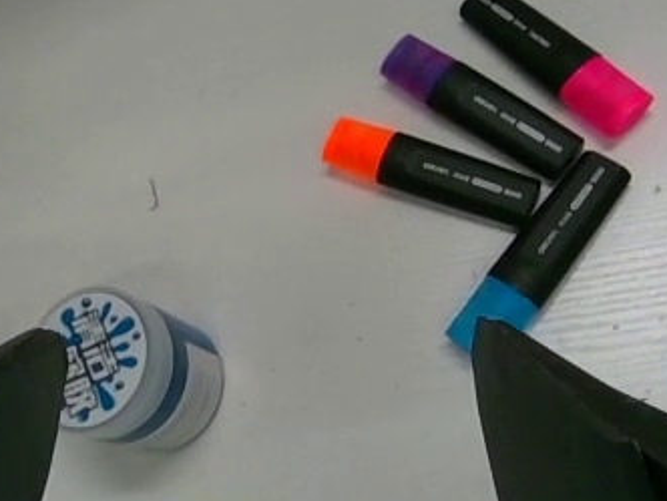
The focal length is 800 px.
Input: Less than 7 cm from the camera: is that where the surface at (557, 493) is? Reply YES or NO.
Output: NO
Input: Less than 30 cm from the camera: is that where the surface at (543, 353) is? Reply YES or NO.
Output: YES
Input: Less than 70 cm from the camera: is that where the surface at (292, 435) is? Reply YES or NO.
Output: YES
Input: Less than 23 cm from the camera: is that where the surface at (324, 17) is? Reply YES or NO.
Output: NO
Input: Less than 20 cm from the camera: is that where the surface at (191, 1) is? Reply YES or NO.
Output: NO
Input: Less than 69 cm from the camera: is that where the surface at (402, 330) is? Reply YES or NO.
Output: YES
